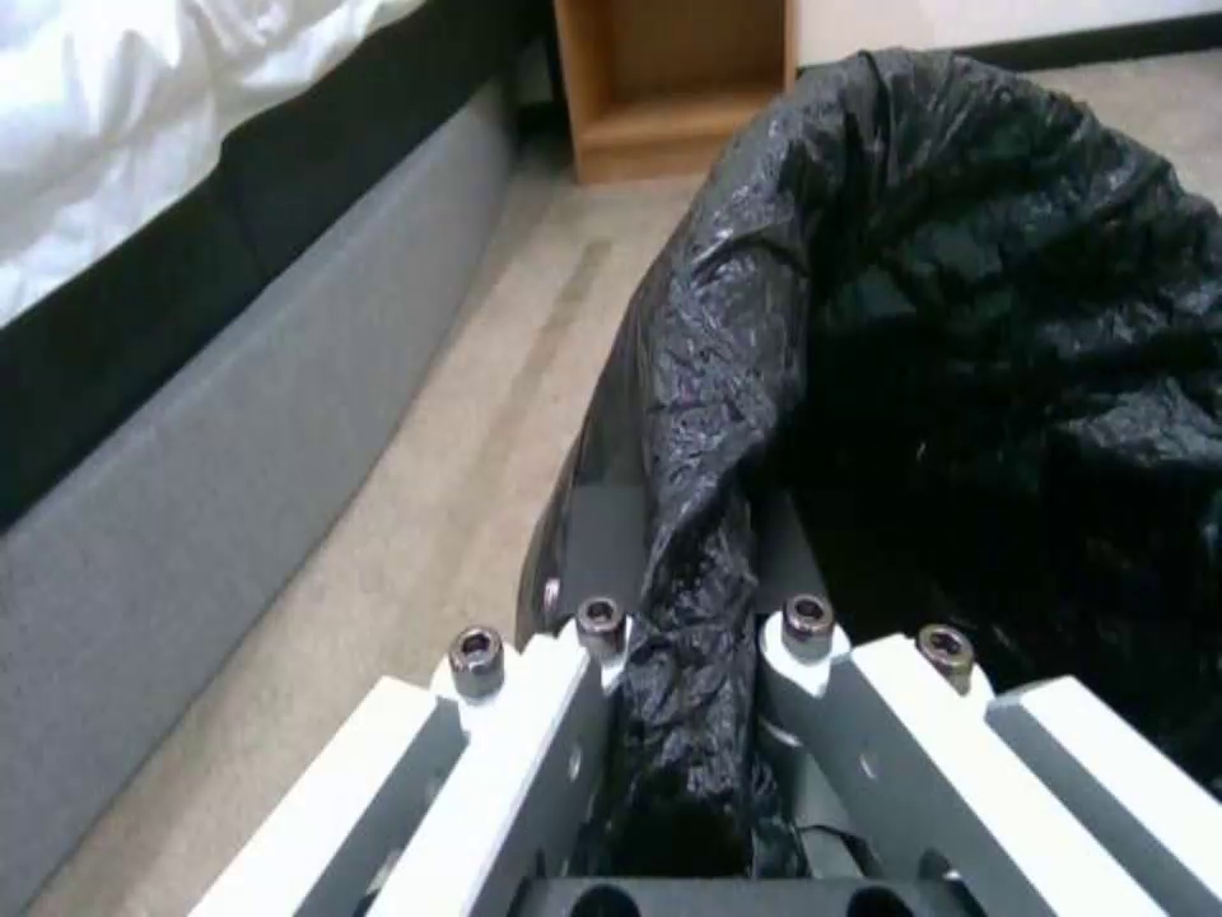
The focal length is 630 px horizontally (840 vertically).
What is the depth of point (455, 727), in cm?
9.2
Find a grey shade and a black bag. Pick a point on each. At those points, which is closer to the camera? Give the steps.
Grey shade: pixel (138, 575), depth ≈ 47.9 cm
Black bag: pixel (927, 313), depth ≈ 17.1 cm
Compare the depths: 17.1 < 47.9
Answer: black bag
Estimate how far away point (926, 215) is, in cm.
15.7
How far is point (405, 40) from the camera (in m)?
0.776
